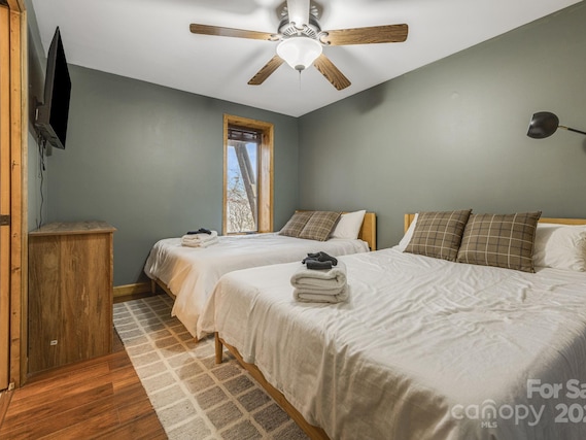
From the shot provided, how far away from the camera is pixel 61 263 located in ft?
6.37

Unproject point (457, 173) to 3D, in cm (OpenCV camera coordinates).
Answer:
(159, -44, 265)

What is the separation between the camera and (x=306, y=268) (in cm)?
149

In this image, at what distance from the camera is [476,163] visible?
2.52 m

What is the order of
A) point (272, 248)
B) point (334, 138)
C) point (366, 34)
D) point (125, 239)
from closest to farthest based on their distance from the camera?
point (366, 34) < point (272, 248) < point (125, 239) < point (334, 138)

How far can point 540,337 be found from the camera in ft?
2.92

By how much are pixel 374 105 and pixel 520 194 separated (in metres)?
1.87

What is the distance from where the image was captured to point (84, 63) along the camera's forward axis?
3.00 m

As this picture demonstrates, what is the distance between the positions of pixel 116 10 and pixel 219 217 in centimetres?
236

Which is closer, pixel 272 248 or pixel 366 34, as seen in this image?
pixel 366 34

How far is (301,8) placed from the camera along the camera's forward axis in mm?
1830

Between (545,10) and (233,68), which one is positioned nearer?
(545,10)

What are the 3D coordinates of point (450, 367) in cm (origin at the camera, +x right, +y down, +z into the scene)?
(43, 40, 75)

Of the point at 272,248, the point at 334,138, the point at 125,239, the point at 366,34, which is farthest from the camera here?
the point at 334,138

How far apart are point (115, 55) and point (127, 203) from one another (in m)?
1.52

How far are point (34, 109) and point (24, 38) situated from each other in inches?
26.2

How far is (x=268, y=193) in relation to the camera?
14.5 ft

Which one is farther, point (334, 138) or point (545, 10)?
point (334, 138)

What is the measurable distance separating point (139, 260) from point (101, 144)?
4.43ft

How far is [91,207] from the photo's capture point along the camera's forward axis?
3138 millimetres

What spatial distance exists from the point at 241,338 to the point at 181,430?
48cm

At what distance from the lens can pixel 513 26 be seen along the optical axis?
7.28ft

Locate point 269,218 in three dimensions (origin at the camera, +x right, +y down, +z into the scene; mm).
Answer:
(-363, -15, 4424)
